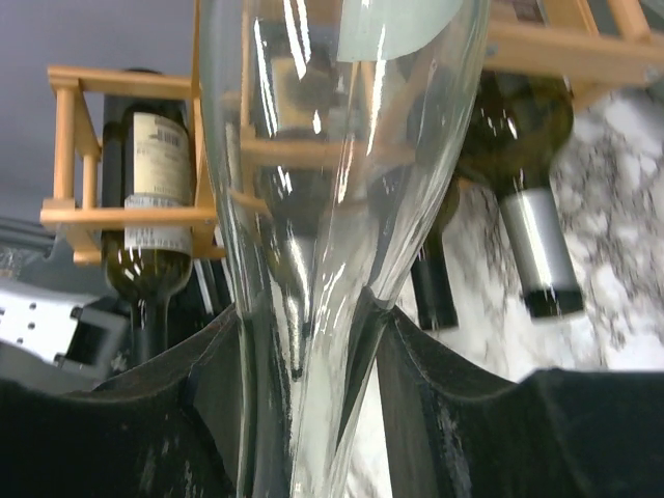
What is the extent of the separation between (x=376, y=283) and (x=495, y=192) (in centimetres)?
15.4

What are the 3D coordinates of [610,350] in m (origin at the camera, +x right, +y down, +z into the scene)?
(0.225, 0.080, 0.328)

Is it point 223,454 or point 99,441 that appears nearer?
point 99,441

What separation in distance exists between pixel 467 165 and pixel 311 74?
16.7 centimetres

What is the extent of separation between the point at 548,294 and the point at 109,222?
0.299 metres

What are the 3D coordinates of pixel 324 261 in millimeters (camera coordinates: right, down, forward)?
(-3, 3, 115)

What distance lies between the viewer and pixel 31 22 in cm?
40.0

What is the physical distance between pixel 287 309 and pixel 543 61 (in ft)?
0.579

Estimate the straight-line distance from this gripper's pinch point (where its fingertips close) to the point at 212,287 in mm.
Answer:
416

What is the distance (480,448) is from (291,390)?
0.073m

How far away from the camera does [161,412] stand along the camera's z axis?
0.207 ft

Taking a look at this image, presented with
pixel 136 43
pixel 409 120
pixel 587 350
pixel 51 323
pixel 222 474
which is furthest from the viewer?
pixel 136 43

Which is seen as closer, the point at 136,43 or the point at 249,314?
the point at 249,314

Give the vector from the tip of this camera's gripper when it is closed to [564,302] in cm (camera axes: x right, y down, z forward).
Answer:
(12.4, 0.6, 5.8)

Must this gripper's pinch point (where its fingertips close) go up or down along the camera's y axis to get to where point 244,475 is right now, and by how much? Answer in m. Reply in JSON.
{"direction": "down", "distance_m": 0.044}

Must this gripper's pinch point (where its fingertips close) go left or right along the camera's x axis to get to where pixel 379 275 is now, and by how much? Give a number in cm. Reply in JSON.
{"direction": "right", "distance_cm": 1.9}

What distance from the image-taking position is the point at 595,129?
1.184 feet

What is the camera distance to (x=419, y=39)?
4.37 inches

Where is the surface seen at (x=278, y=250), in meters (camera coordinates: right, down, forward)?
(-0.016, 0.000, 0.114)

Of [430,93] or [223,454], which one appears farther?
[430,93]

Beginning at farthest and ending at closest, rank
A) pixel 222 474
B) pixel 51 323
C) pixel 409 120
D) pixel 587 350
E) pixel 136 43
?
pixel 136 43 > pixel 51 323 > pixel 587 350 > pixel 409 120 > pixel 222 474

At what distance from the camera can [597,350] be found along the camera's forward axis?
332 mm

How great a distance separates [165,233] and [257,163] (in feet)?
0.822

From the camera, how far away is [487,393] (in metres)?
0.064

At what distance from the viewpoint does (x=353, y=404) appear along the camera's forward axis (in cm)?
11.6

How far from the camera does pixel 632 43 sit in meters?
0.203

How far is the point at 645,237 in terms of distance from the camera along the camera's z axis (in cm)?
33.1
